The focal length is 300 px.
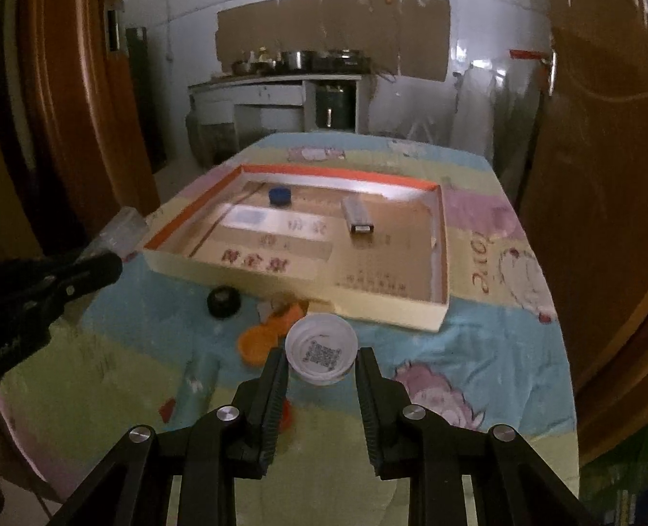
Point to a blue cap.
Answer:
(279, 196)

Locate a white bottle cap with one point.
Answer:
(322, 349)

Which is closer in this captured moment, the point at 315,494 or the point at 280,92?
the point at 315,494

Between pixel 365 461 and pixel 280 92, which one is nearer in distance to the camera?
pixel 365 461

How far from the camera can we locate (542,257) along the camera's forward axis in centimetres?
74.1

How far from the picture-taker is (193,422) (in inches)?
6.31

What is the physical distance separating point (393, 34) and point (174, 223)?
2.087m

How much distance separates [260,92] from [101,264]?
1.848 m

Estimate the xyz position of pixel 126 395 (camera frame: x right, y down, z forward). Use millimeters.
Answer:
(-155, 101, 179)

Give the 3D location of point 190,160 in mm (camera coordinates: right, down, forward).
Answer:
(-1257, -985, 2503)

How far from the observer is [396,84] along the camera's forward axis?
1757mm

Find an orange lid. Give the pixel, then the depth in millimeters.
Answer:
(261, 337), 213 millimeters

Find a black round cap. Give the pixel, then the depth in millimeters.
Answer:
(223,302), 244 millimeters

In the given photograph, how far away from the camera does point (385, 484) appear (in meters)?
0.137

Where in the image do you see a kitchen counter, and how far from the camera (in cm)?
(276, 79), 152.4 cm

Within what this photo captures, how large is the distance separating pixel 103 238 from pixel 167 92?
2.990m

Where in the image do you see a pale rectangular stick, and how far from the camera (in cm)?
(357, 214), 33.1 cm

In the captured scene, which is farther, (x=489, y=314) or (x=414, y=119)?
(x=414, y=119)

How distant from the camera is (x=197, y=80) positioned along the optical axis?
2.115 meters

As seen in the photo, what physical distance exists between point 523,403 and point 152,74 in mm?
3224

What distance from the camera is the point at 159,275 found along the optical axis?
286 millimetres

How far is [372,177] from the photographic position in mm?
392

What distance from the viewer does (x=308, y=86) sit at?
5.115 ft
